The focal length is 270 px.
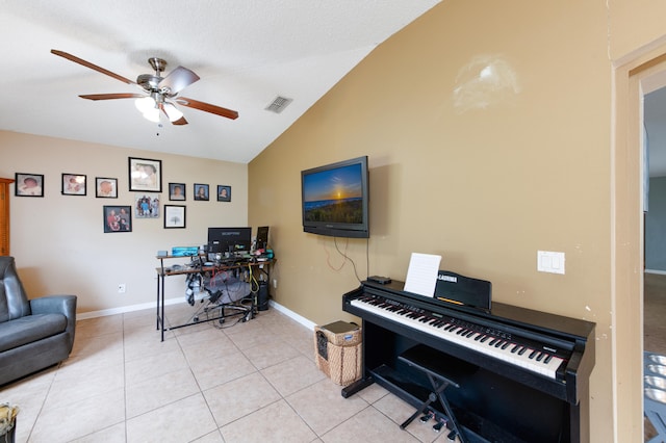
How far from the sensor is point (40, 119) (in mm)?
2990

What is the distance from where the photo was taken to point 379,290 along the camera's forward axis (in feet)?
6.90

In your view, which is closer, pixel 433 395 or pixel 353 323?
pixel 433 395

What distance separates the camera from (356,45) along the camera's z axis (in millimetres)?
2375

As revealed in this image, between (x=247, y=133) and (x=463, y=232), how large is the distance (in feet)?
10.3

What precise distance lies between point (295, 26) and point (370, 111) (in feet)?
3.12

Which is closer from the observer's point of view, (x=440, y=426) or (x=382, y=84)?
(x=440, y=426)

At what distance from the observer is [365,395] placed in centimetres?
213

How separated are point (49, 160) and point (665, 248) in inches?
499

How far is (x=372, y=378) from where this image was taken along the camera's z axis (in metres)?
2.26

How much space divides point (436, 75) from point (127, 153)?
4220 mm

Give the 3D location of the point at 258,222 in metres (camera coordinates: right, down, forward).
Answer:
(-1.30, 0.01, 4.66)

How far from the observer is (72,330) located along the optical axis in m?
2.63

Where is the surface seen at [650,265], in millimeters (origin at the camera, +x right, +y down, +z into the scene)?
(8492, 1181, 7141)

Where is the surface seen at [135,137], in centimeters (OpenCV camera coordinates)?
(-268, -114, 363)

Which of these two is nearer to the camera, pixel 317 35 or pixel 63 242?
pixel 317 35

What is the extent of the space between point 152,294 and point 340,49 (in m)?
4.28

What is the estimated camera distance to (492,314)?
1485 mm

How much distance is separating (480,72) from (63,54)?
8.40 feet

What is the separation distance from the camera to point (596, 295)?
1370 millimetres

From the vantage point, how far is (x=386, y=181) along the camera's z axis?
240cm

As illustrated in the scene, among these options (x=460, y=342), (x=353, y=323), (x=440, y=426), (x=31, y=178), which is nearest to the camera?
(x=460, y=342)

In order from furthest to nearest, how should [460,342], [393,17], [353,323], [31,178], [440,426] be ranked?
1. [31,178]
2. [353,323]
3. [393,17]
4. [440,426]
5. [460,342]
